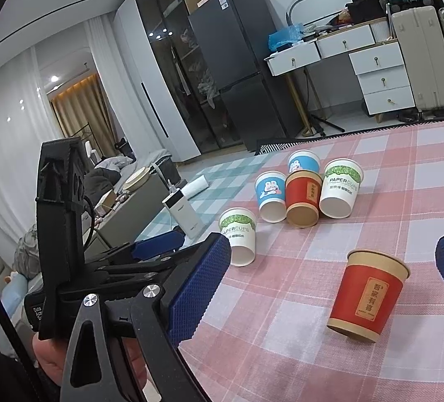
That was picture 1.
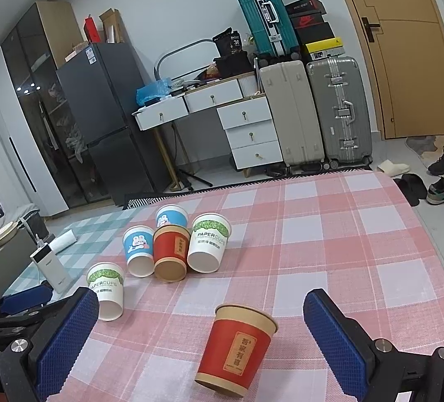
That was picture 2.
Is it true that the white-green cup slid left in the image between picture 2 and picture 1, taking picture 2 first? no
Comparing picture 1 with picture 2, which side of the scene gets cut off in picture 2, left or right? left
